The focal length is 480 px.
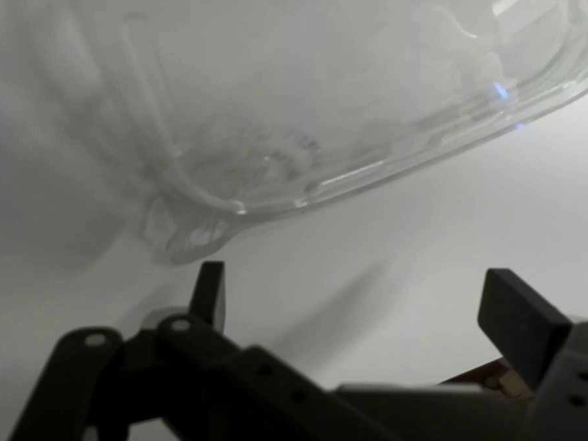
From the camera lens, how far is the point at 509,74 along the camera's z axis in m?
0.181

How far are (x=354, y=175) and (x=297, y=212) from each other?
26 millimetres

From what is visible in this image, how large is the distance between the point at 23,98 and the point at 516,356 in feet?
0.505

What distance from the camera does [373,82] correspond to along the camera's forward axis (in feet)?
0.527

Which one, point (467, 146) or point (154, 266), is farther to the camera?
point (467, 146)

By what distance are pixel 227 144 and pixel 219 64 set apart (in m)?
0.027

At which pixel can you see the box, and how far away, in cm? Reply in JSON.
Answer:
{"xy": [316, 82], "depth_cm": 15.2}

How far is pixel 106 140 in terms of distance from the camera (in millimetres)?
138

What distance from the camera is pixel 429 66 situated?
0.542 ft

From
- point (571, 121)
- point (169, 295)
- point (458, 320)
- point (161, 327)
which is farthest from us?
point (458, 320)

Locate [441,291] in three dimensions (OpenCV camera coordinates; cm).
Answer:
(7.9, 3.8, 26.3)

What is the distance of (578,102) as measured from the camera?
0.674 ft

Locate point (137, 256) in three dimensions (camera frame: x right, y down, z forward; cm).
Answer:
(-5.7, 1.3, 17.0)

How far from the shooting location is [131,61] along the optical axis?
12.7cm

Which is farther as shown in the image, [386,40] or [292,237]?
[292,237]

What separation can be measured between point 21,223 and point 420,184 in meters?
0.149

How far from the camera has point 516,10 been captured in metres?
0.164

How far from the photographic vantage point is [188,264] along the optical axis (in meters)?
0.182
